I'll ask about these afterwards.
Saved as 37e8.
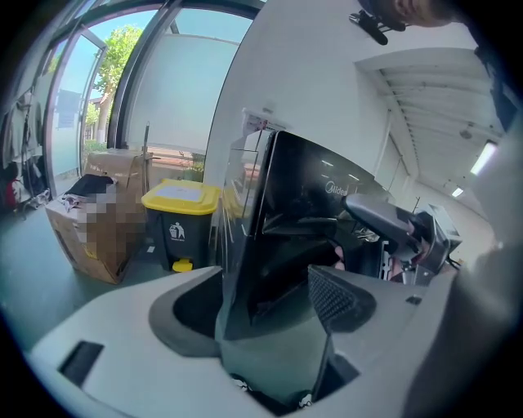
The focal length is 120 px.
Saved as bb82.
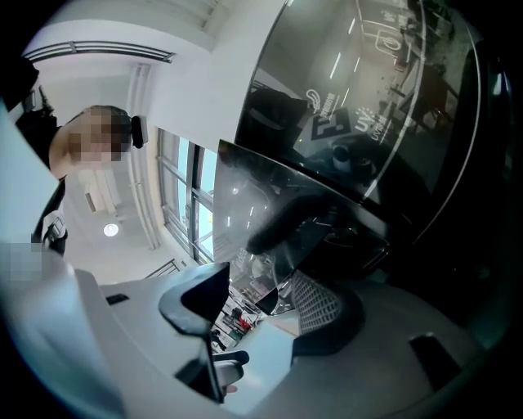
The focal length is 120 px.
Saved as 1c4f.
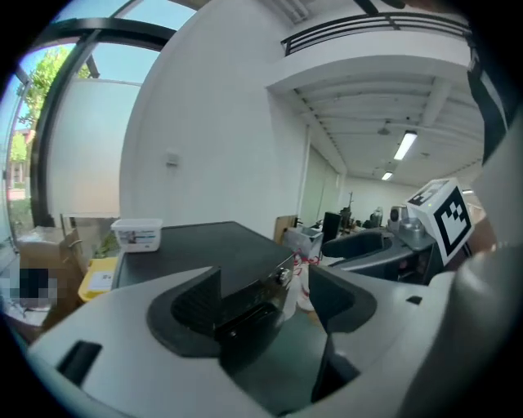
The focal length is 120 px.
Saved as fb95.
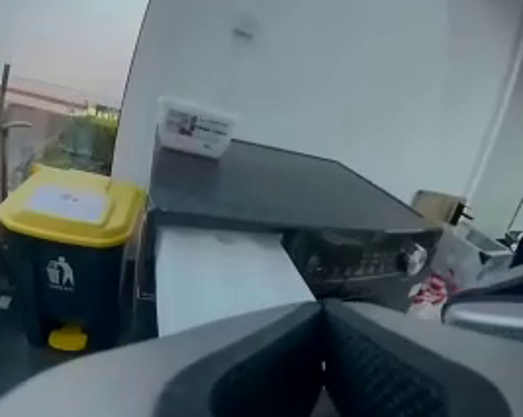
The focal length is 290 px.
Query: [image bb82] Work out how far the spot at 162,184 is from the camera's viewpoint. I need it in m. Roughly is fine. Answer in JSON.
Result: {"result_m": 3.17}
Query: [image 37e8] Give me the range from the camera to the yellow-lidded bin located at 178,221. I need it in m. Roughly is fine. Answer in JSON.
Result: {"result_m": 0.51}
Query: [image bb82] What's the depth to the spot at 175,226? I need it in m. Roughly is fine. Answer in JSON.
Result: {"result_m": 3.56}
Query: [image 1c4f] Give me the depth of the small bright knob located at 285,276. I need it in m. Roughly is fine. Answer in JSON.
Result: {"result_m": 0.40}
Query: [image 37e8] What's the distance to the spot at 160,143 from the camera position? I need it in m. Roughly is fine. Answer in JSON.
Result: {"result_m": 0.84}
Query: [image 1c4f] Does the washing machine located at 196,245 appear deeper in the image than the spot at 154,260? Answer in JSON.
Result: {"result": true}
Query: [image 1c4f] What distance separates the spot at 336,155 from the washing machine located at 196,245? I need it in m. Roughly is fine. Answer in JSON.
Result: {"result_m": 4.31}
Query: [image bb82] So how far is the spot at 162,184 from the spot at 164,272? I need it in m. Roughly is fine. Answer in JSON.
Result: {"result_m": 3.23}
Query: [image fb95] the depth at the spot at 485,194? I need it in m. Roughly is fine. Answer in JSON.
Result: {"result_m": 2.39}
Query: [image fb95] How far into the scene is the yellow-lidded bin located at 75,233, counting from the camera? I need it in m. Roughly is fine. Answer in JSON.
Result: {"result_m": 0.74}
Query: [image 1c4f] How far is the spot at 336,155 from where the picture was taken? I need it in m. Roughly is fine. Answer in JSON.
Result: {"result_m": 3.43}
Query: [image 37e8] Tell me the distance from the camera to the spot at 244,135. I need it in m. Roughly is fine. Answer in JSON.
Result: {"result_m": 0.32}
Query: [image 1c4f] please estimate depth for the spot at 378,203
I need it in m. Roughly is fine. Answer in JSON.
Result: {"result_m": 3.86}
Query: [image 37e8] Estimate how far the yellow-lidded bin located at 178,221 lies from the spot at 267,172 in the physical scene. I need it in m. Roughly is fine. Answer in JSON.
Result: {"result_m": 0.57}
